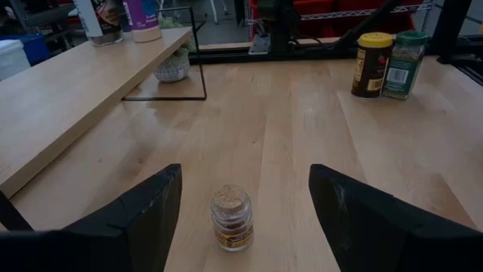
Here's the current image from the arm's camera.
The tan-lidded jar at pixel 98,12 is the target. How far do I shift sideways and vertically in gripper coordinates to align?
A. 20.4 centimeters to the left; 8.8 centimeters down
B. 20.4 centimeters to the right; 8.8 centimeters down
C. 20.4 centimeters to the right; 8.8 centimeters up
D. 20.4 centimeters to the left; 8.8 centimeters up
D
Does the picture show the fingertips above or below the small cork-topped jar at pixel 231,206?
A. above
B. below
A
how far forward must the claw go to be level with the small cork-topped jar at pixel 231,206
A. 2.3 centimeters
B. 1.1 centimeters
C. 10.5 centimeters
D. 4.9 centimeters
C
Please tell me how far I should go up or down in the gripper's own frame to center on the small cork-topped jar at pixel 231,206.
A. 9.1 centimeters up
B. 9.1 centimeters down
B
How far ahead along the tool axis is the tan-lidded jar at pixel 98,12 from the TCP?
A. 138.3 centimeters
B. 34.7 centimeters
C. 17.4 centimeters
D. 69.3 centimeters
B
